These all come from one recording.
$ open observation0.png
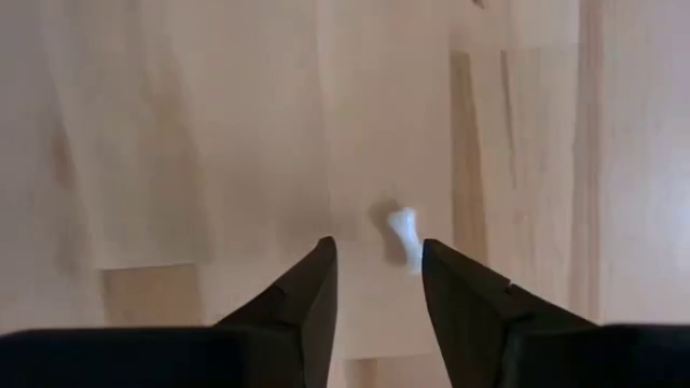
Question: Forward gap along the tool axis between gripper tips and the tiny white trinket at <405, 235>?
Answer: roughly 0.8 inches

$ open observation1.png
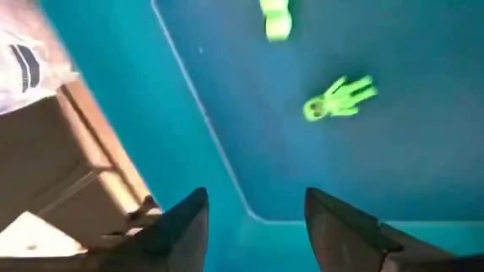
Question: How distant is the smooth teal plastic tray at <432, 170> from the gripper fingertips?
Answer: roughly 4.0 inches

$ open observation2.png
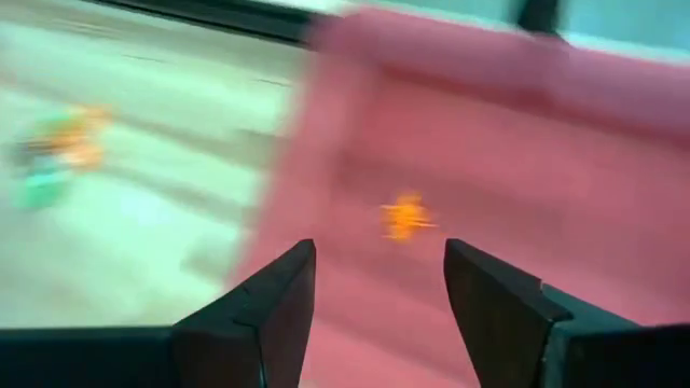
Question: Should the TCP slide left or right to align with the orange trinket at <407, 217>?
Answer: right

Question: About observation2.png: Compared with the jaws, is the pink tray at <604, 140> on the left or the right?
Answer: right

